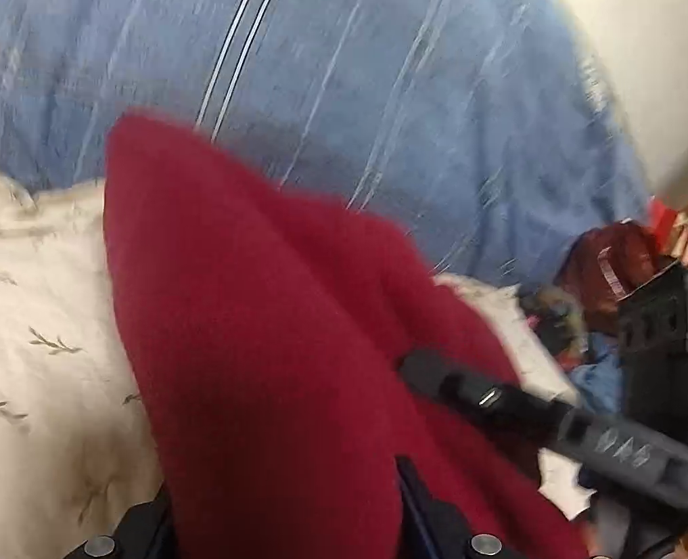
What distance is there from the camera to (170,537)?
7.3 cm

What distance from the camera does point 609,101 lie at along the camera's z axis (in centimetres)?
53.9

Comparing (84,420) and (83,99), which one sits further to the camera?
(83,99)

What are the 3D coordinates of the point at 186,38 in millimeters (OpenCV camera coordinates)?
(-92, -159, 221)

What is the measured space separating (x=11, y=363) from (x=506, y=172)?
0.466m

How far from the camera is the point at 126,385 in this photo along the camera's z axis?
15.7 centimetres

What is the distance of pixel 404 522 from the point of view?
8.5 cm

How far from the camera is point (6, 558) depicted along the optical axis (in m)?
0.077

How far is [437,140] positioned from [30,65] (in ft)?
1.085

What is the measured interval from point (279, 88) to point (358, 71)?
69mm

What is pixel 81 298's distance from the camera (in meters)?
0.175

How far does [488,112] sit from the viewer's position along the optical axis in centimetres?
38.6

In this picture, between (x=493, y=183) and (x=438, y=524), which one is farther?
(x=493, y=183)

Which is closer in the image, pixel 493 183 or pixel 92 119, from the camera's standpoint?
pixel 92 119

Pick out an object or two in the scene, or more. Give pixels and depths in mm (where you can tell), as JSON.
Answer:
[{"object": "dark red garment", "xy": [275, 409]}, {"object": "blue plaid duvet", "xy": [153, 43], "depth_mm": 210}]

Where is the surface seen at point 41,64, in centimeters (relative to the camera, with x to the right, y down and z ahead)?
(-16.4, -13.7, 17.1)

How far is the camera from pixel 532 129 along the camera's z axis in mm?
442

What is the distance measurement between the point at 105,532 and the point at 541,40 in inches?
22.46
